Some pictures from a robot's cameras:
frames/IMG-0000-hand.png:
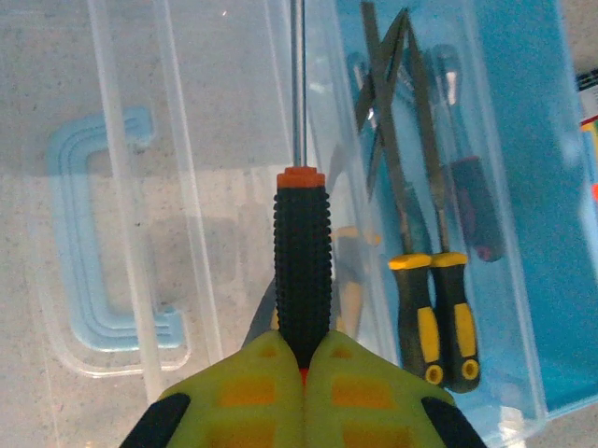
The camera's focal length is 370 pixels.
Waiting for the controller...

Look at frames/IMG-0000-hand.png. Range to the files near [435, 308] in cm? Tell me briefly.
16.0 cm or so.

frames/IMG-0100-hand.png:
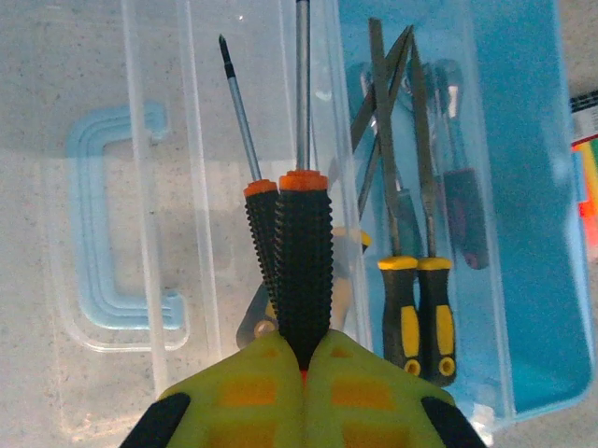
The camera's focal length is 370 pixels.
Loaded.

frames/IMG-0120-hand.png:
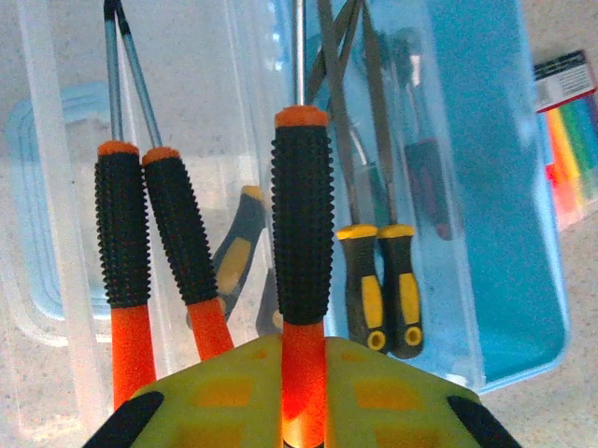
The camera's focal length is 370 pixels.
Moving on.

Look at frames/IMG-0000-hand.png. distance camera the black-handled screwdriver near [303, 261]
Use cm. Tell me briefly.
Approximately 8.5 cm.

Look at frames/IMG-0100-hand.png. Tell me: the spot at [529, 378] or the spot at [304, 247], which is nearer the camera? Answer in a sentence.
The nearer one is the spot at [304, 247].

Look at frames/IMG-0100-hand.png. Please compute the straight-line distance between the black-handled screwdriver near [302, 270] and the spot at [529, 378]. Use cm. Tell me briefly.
About 22.6 cm apart.

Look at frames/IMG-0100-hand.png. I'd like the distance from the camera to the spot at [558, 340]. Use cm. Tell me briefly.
Somewhere near 23.0 cm.

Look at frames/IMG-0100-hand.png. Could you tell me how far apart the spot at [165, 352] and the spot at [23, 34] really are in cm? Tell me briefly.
Roughly 19.6 cm.

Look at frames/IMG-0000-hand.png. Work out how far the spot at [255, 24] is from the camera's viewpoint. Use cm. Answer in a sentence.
The camera is 22.8 cm from the spot at [255, 24].

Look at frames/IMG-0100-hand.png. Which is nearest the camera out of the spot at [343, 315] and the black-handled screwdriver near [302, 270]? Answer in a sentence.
The black-handled screwdriver near [302, 270] is closer.

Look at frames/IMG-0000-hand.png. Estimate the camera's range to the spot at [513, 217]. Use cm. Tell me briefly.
25.0 cm, roughly.

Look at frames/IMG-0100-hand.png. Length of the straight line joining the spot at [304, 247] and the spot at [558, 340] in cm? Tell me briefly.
About 22.7 cm, straight-line.

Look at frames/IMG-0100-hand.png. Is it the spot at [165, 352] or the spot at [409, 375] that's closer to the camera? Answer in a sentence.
Pretty sure it's the spot at [409, 375].

